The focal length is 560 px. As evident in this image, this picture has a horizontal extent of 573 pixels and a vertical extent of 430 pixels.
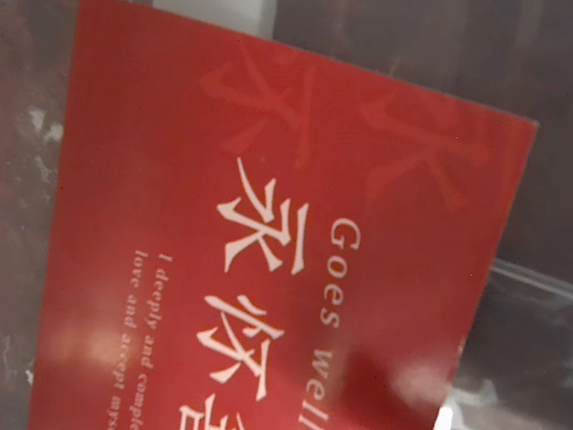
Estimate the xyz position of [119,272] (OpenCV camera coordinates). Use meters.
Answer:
(-0.037, 0.012, 0.128)

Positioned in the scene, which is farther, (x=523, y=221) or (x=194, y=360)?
(x=194, y=360)

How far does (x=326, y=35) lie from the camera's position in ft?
0.370

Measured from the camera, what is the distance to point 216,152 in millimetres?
114

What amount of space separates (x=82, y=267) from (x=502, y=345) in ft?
0.303

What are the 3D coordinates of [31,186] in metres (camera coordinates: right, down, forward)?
(-0.068, -0.007, 0.155)

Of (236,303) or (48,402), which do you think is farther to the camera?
(48,402)

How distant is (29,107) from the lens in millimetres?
149

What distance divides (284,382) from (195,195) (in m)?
0.040

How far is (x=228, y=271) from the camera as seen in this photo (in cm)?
11.8

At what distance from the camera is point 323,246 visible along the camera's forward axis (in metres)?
0.108

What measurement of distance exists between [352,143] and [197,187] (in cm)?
3.5

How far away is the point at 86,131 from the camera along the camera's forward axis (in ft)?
0.407

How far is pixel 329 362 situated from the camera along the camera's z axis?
4.41 inches

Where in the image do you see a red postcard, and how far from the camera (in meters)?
(268, 315), 0.117 meters

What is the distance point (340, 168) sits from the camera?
10.4 cm

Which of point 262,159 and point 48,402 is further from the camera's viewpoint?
point 48,402
